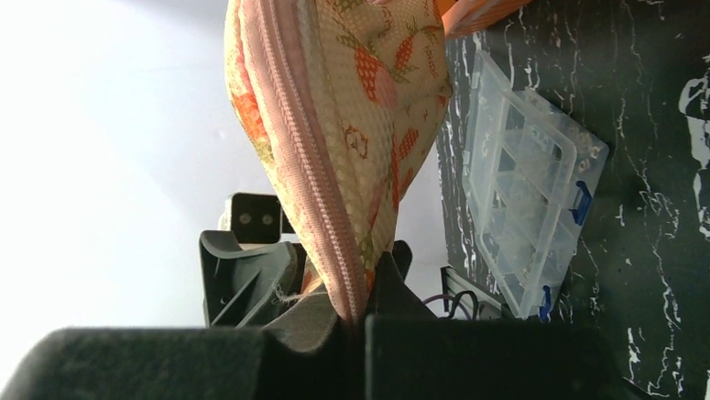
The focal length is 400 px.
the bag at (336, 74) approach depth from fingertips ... 0.5 in
